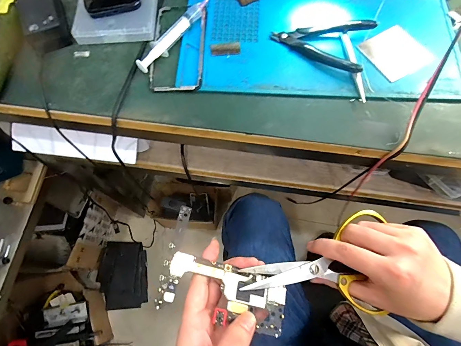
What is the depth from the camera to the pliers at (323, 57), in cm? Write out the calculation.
Edge pixels: (271, 39), (377, 25)
Physical size across the line of sight ~ 13.5 cm
Size in pixels = sqrt((377 - 271)**2 + (39 - 25)**2) = 107 px
Focal length ~ 270 px
Depth = focal length * physical size / size in pixels = 270 * 13.5 / 107 = 34.1 cm
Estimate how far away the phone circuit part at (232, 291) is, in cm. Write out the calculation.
Edge pixels: (170, 275), (284, 306)
Physical size across the line of sight ~ 11.4 cm
Size in pixels = sqrt((284 - 170)**2 + (306 - 275)**2) = 118 px
Depth = focal length * physical size / size in pixels = 270 * 11.4 / 118 = 26.1 cm
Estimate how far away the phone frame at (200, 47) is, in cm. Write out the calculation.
Edge pixels: (204, 9), (197, 90)
Physical size across the line of sight ~ 10.7 cm
Size in pixels = sqrt((204 - 197)**2 + (90 - 9)**2) = 81 px
Depth = focal length * physical size / size in pixels = 270 * 10.7 / 81 = 35.7 cm
